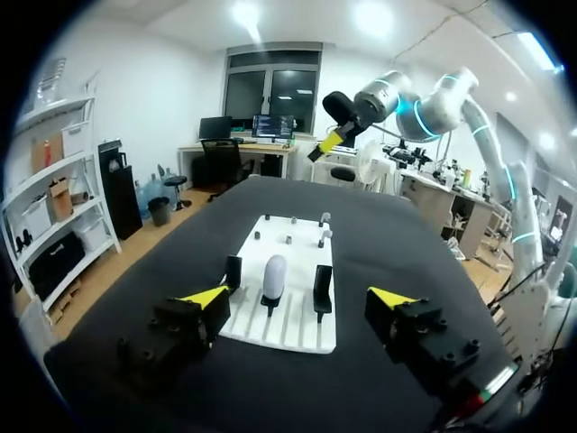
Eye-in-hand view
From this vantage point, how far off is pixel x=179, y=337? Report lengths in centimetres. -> Close to 5.2 cm.
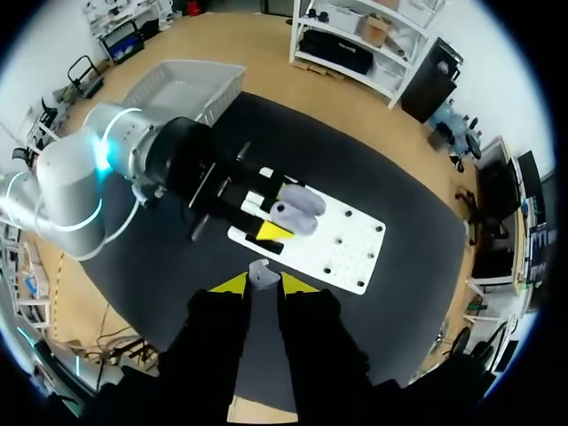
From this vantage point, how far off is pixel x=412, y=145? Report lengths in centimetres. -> Close to 134.5 cm.
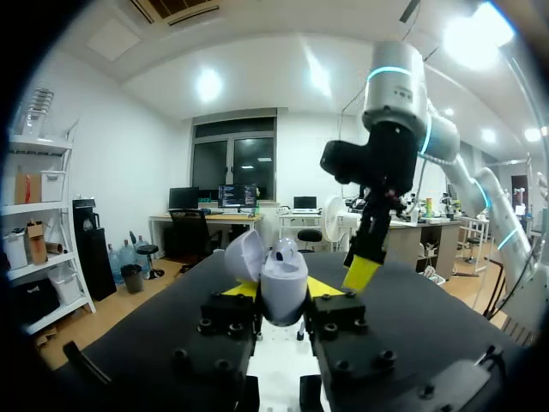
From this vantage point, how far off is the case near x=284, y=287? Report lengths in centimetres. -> Close to 8.5 cm.
